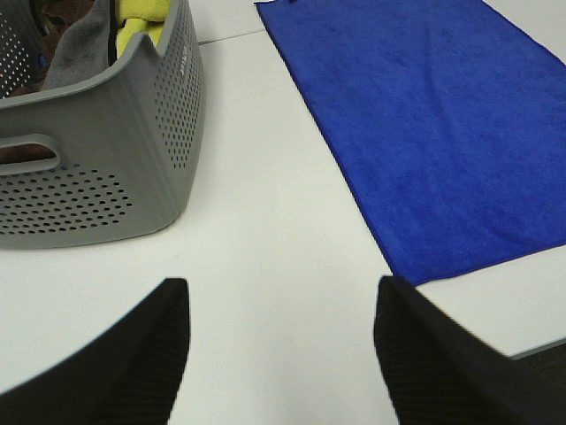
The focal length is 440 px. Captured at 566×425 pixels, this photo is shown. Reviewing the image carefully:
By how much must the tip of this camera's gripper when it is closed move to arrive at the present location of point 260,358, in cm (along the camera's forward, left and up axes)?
(24.2, 1.7, -10.5)

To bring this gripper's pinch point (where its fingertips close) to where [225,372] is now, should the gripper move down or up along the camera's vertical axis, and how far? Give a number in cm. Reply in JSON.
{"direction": "down", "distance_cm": 11.4}

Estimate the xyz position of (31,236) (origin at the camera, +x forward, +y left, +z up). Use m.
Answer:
(0.432, 0.245, -0.043)

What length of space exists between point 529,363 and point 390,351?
308 mm

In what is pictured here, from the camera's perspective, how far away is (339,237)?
1.420 feet

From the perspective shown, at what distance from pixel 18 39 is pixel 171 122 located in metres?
0.292

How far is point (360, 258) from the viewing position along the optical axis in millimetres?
416

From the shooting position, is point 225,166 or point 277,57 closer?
point 225,166

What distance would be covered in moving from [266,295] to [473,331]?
176 millimetres

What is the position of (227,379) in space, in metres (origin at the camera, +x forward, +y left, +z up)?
(0.355, 0.043, -0.150)

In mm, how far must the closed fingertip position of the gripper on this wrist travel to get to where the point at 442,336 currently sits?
47

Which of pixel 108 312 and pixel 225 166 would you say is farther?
pixel 225 166

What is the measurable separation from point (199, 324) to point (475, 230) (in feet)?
0.897

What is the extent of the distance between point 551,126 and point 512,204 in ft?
0.442

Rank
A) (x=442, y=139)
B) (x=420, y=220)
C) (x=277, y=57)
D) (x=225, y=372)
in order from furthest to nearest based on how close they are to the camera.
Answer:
(x=277, y=57) → (x=442, y=139) → (x=420, y=220) → (x=225, y=372)

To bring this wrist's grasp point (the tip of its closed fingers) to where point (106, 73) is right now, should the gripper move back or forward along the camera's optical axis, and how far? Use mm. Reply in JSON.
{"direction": "forward", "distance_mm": 190}

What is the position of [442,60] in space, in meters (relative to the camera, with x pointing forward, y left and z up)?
(0.602, -0.221, 0.181)

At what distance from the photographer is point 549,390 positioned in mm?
68

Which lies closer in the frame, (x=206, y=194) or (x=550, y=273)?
(x=550, y=273)

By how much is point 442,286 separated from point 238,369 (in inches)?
7.50

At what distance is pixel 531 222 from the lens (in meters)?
0.424

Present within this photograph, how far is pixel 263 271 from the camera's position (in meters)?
0.417

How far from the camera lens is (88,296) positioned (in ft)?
1.372

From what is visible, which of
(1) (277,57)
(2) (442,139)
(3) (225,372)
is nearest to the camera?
(3) (225,372)

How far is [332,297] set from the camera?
392mm

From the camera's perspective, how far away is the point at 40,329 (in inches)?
15.75

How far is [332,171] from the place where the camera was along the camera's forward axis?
492mm
